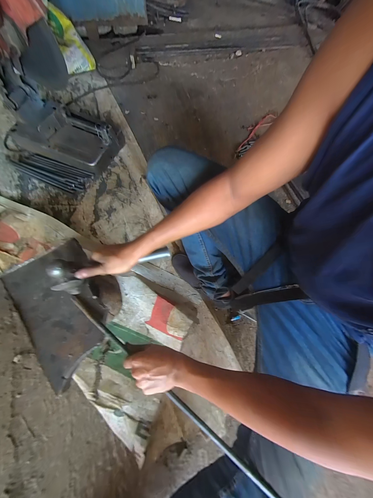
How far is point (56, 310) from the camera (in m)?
0.416
